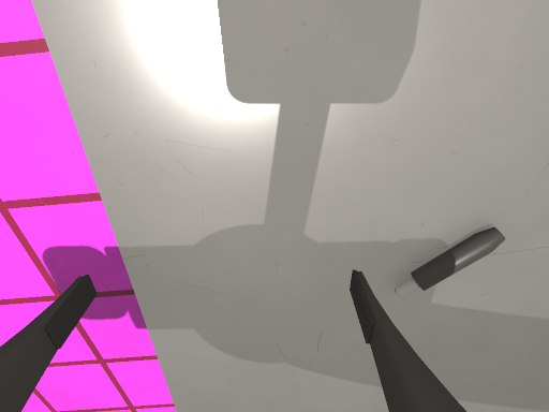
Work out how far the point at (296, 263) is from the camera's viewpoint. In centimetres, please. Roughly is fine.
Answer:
14 centimetres
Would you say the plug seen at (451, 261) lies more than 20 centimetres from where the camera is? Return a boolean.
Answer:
false
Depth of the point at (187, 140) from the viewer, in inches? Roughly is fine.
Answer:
4 inches
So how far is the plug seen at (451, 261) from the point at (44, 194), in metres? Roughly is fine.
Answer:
0.17 metres
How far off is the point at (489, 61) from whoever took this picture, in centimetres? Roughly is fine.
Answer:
10 centimetres
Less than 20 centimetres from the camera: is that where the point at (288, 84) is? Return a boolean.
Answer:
true
